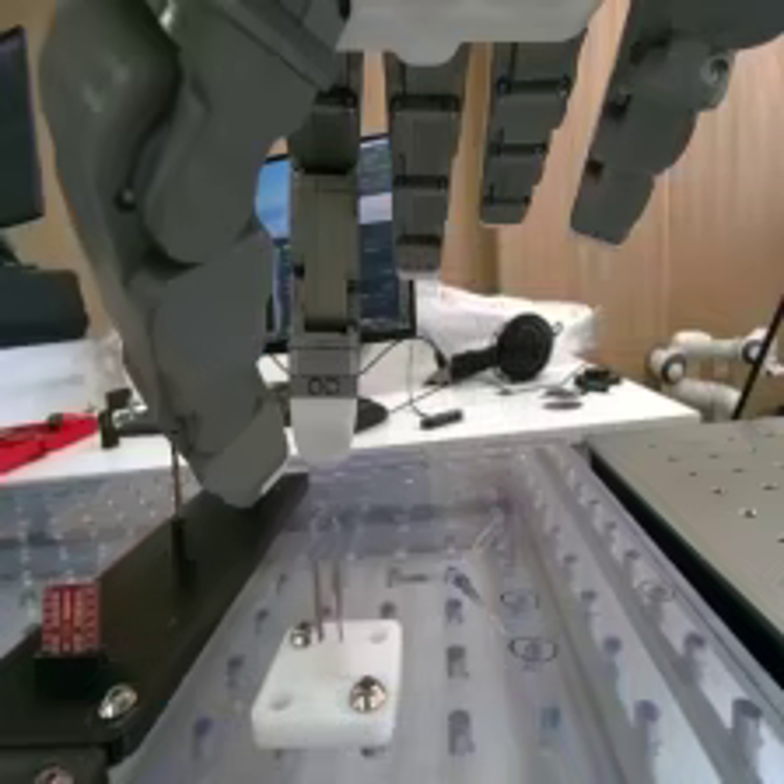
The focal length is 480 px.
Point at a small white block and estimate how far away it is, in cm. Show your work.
Location: (327, 687)
Endpoints: (264, 684), (400, 684)
Size in the image = 400 - 264 = 136 px
Actual size: about 4.1 cm
Depth = focal length * actual size / size in the image = 480 * 4.1 / 136 = 14.5 cm
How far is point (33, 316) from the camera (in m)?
1.155
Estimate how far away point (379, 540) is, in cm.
23.5
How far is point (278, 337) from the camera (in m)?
1.019
